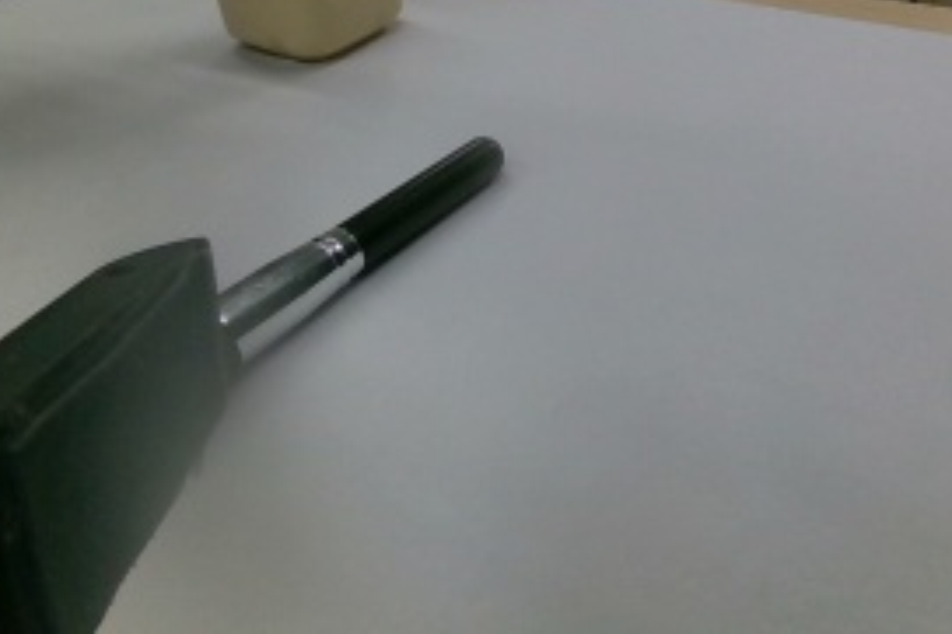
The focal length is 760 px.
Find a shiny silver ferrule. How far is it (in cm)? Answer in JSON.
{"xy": [281, 292], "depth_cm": 22.7}
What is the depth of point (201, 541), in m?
0.18
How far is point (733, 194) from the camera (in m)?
0.28
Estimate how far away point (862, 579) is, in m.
0.16
